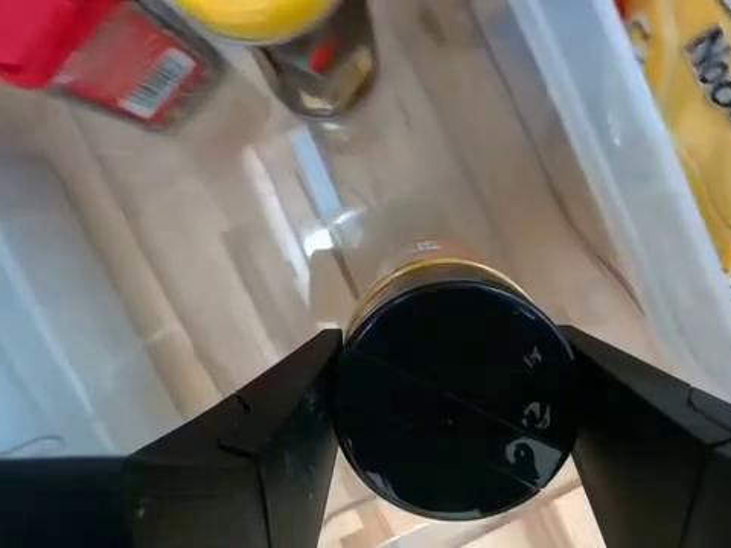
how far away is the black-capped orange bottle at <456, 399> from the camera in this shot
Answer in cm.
The depth of the black-capped orange bottle at <456, 399> is 8.9cm.
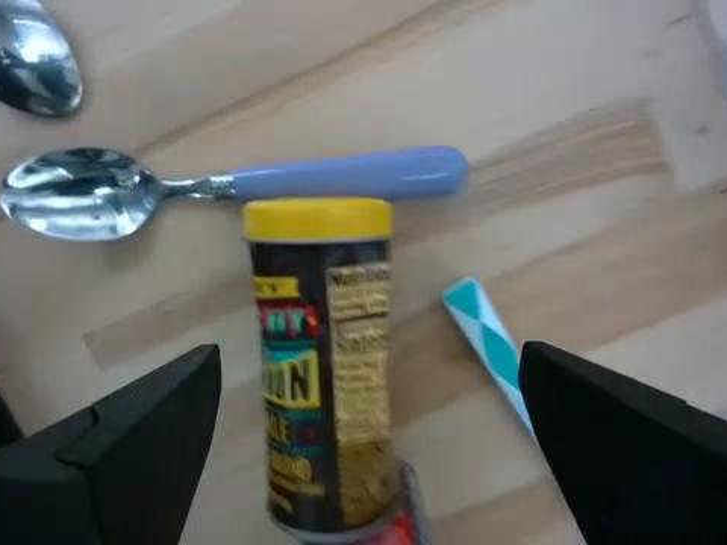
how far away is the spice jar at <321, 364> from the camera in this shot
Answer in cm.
The depth of the spice jar at <321, 364> is 14.9cm.
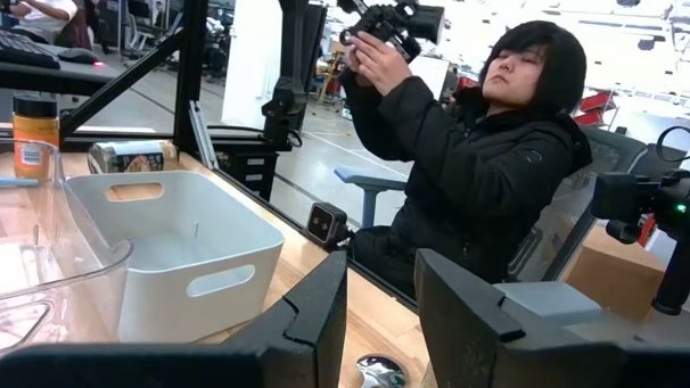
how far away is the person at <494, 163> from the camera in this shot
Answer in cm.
The depth of the person at <494, 163> is 58.5cm.
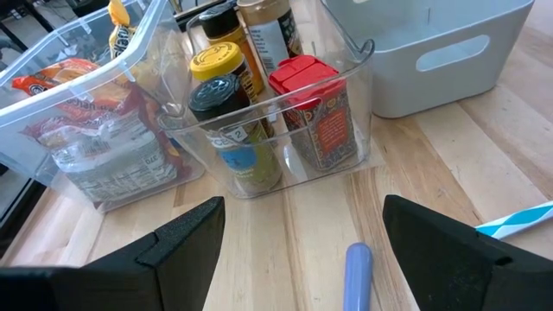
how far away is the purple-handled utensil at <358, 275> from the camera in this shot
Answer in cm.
The depth of the purple-handled utensil at <358, 275> is 18.6cm.
